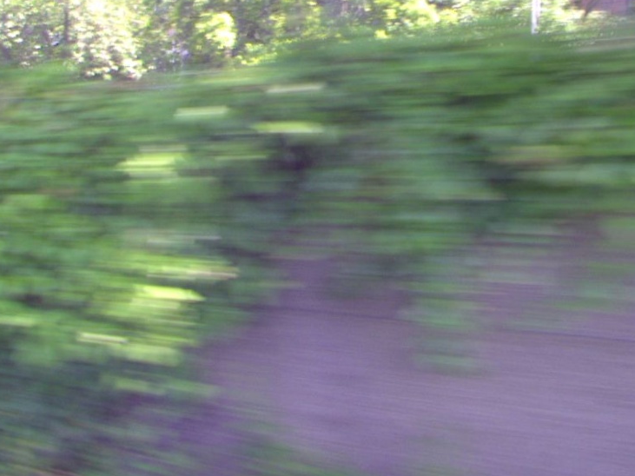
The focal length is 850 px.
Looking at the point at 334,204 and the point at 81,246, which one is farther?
the point at 81,246

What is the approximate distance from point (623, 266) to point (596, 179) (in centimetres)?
25

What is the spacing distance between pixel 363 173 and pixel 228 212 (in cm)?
50

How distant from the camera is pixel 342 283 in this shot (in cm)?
308

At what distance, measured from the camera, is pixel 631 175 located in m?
2.54

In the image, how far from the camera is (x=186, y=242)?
9.00ft

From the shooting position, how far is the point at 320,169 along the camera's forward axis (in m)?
3.02

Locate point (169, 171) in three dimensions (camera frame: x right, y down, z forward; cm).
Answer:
(-48, -21, 272)

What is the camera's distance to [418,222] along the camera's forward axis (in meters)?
2.71

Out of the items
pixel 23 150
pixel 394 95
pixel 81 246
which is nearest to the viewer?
pixel 394 95

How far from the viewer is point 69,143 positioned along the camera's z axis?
312cm

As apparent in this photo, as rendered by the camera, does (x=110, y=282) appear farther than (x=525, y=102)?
Yes

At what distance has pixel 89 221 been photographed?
308cm

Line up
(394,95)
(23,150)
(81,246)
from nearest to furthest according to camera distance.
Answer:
(394,95), (81,246), (23,150)

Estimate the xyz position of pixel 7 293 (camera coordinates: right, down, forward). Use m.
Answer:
(-1.10, 0.19, 2.93)

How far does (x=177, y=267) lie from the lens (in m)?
3.05

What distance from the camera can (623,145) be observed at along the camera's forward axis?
8.13 feet

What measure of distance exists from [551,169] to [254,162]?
891mm

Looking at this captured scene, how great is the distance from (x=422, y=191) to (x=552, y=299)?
52cm

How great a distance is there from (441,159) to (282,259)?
2.53 ft

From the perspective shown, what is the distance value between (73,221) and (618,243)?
6.01ft

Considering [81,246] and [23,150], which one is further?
[23,150]

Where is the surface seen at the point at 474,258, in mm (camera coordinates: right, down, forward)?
(503, 60, 2877)
